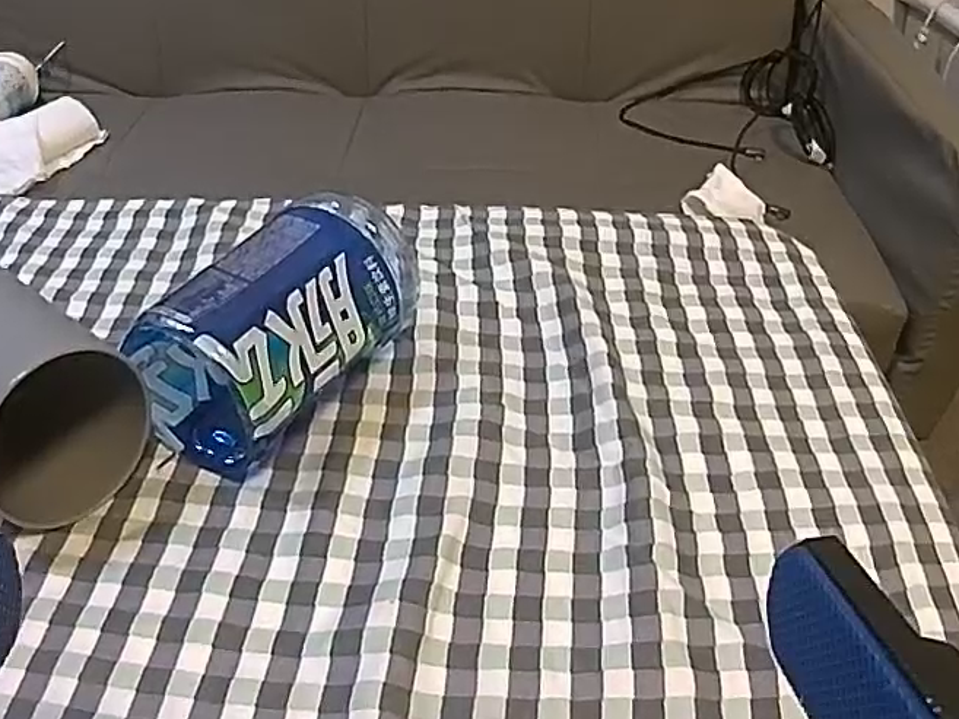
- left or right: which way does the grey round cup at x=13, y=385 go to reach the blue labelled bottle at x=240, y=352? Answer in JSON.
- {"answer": "right"}
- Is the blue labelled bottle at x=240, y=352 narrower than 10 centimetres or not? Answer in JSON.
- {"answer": true}
